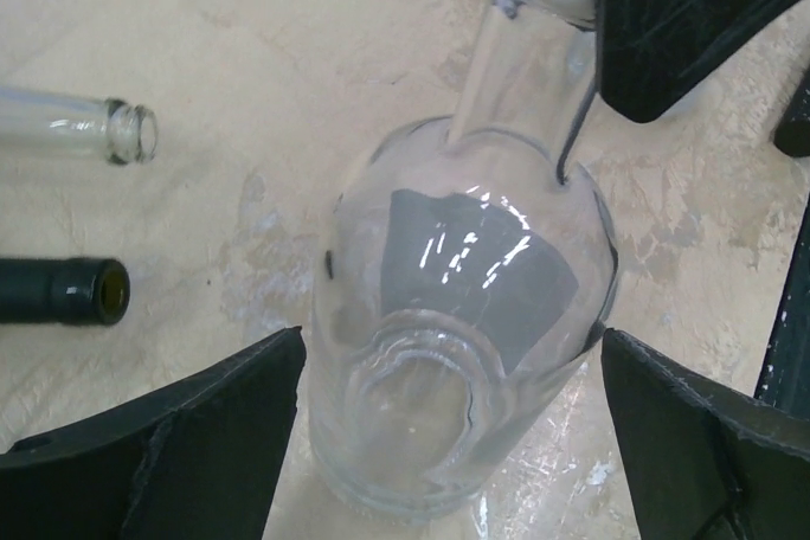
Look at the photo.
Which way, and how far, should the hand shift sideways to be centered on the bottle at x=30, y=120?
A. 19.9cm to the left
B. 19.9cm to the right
A.
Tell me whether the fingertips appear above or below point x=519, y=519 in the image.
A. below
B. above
B.
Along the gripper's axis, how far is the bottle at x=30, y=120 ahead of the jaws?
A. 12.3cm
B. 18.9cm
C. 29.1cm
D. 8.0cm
A.
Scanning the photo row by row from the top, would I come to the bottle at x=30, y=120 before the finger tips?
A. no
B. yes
B.
